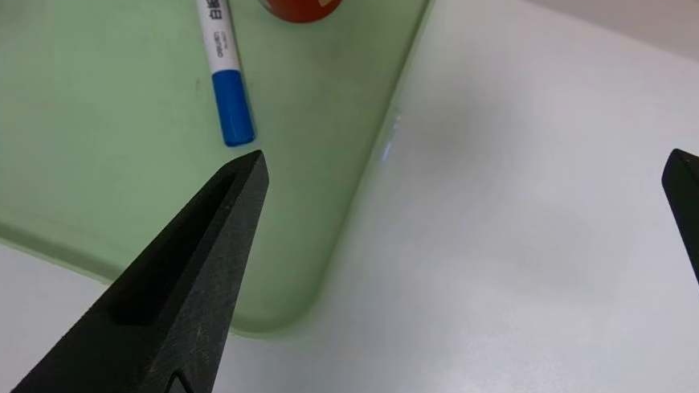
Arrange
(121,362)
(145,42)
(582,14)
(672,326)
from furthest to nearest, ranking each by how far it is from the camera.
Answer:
(145,42), (582,14), (672,326), (121,362)

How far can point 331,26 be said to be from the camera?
0.969 ft

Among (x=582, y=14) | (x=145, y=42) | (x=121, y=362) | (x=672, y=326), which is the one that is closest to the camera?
(x=121, y=362)

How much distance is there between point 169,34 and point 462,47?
0.165 m

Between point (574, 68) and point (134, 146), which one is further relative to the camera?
point (134, 146)

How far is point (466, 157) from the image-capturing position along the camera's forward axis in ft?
0.922

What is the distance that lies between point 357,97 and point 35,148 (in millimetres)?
178

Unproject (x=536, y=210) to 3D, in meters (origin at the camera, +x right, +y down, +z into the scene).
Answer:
(0.102, 0.008, 0.274)

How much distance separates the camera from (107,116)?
1.003ft

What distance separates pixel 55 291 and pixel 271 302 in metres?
0.116

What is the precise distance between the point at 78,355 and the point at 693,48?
0.322m

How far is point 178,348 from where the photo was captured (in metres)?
0.078

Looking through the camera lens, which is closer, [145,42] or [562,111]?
[562,111]

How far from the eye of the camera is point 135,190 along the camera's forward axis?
11.80 inches

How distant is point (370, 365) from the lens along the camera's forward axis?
0.908 feet

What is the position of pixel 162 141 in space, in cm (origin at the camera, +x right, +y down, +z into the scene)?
(-10.1, -3.0, 30.1)

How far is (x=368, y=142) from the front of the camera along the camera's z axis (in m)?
0.287

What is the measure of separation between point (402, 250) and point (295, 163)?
0.247 feet

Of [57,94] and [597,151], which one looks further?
[57,94]

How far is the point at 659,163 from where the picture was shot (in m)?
0.268

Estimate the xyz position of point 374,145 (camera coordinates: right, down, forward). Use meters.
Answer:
(0.015, -0.028, 0.286)

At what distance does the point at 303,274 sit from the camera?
0.934 feet

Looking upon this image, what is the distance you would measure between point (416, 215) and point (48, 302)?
0.202m
